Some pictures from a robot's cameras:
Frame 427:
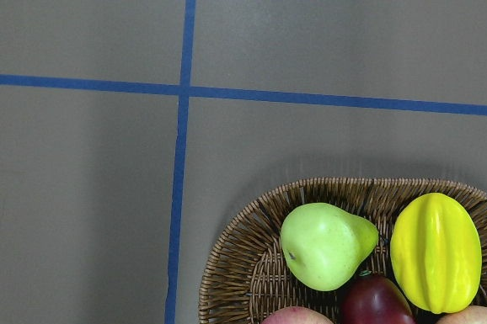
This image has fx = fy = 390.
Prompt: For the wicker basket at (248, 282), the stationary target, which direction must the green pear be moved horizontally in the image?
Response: left

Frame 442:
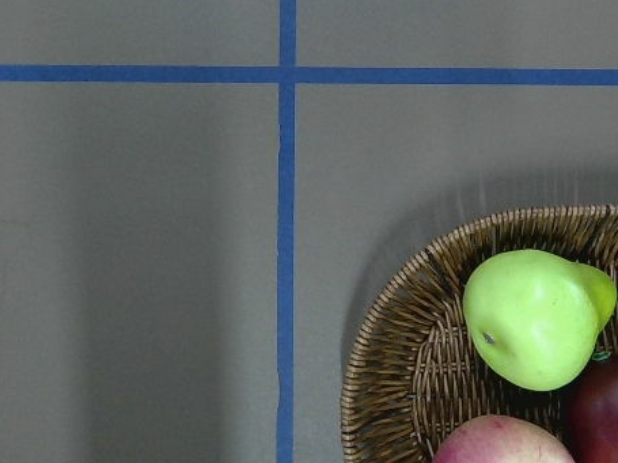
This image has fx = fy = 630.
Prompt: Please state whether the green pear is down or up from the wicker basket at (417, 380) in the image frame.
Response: up

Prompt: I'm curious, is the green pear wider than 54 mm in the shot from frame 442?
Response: yep

